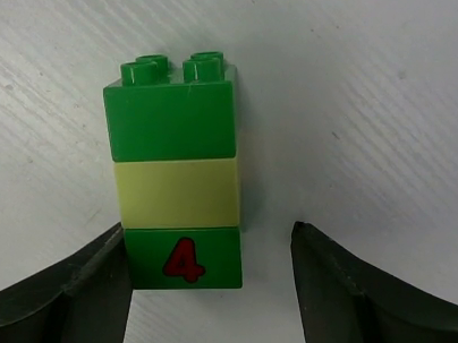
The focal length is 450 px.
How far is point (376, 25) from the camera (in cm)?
12.5
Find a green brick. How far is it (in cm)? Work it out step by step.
Position in the image: (218, 245)
Edge pixels: (128, 258), (239, 258)
Size in the image = 239 - 128 = 111 px
True size ≈ 3.0 cm
Distance from the camera = focal length · true size / size in the image = 450 · 3.0 / 111 = 12.2 cm
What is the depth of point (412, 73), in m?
0.129
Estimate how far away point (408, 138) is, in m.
0.135
